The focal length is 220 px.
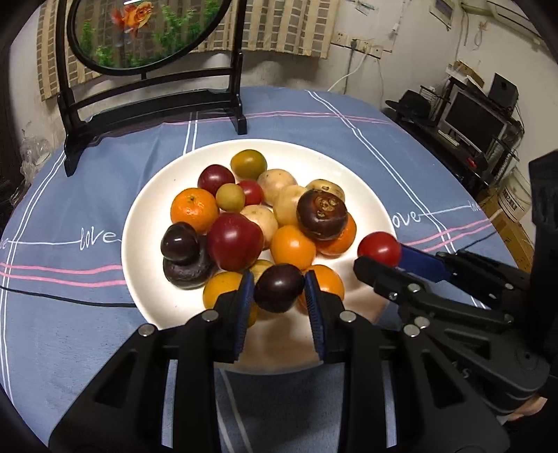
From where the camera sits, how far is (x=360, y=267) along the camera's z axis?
131mm

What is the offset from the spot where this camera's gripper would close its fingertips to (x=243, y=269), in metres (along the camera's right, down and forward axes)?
(-0.025, 0.000, 0.018)

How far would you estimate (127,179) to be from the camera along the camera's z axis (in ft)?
0.755

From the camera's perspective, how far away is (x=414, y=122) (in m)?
0.888

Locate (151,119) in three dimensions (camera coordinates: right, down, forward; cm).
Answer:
(-23.7, -18.9, 31.5)

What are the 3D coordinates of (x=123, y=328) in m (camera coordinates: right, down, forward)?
(-0.129, 0.089, 0.127)

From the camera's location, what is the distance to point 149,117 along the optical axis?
0.311 meters

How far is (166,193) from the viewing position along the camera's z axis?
0.205 meters

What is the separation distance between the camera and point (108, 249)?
15.4 cm

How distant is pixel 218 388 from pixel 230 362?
0.090m

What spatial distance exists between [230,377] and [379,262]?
0.433 feet

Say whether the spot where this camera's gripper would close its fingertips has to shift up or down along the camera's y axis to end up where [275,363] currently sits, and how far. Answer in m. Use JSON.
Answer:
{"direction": "down", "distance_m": 0.053}

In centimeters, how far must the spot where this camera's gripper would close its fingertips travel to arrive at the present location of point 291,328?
5.1

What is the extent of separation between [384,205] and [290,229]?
0.163 meters

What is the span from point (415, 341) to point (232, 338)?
68 millimetres

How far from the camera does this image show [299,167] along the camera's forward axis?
26.3 cm

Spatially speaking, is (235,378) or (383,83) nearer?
(235,378)

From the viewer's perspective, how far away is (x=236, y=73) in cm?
31.1

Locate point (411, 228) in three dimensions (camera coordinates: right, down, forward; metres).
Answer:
(0.170, 0.009, 0.237)

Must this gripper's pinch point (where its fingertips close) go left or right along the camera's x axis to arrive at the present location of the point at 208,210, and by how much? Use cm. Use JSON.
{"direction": "left", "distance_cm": 5.9}

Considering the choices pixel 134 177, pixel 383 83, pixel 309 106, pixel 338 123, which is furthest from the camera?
pixel 383 83

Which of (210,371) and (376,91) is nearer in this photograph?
(210,371)

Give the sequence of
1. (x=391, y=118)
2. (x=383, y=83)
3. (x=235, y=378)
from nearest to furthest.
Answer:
(x=235, y=378) → (x=383, y=83) → (x=391, y=118)

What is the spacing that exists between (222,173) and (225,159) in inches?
2.23

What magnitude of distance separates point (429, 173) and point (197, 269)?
41.6 cm

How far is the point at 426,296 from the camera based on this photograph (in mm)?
82

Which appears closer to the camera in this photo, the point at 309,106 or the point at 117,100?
the point at 309,106
